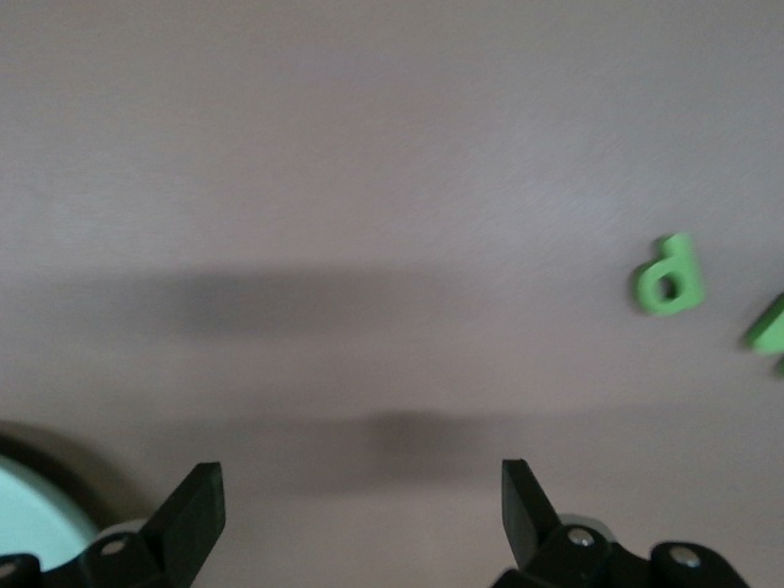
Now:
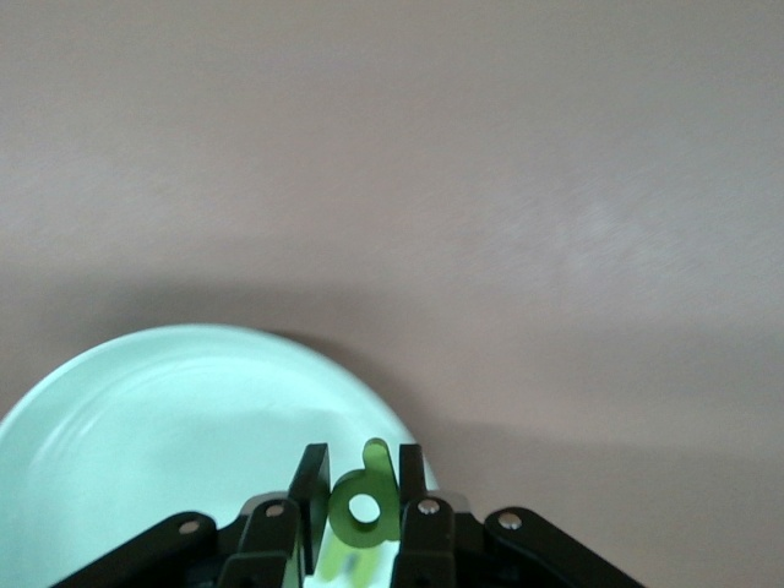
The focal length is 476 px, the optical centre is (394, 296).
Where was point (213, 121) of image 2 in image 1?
out of view
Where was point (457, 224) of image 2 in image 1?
[131, 295]
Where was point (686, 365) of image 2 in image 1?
[371, 399]
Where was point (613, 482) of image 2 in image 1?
[322, 515]
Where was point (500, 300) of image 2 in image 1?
[184, 360]
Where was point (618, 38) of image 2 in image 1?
[248, 91]
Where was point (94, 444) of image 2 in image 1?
out of view
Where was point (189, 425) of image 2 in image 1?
out of view
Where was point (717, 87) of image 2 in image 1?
[353, 124]
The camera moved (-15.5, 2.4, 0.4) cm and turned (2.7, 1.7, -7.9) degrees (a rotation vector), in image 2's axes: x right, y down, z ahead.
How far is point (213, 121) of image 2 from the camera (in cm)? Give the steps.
Same point in image 1: out of view, so can't triangulate
Estimated depth ≈ 20.9 cm
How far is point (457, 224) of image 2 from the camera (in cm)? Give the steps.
Same point in image 1: (131, 295)
Lens distortion: small
Without the rotation = (131, 295) rotated by (-2.7, -1.7, 7.9) degrees = (114, 280)
Shift in x = 114 - 457 = -343 px
Pixels from centre = 114 - 394 = -280 px
Depth = (focal length * move right - pixels from centre * move ahead) / shift = (476 * (-15.5) - (-280) * 0.4) / (-343) = (-7378 - (-112)) / (-343) = -7266 / (-343) = 21.2 cm
